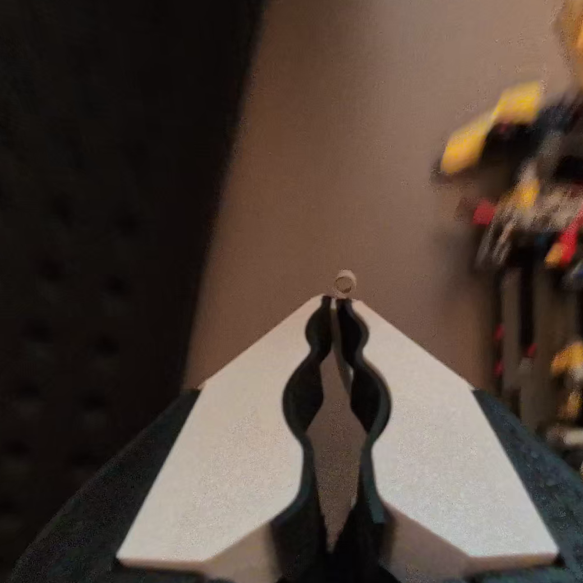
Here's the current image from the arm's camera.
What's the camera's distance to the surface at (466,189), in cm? 21.5 centimeters.
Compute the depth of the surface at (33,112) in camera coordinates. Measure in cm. 19.3 centimeters.
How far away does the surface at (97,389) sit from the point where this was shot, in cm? 18.1 centimeters.
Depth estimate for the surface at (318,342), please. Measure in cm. 11.8 centimeters.
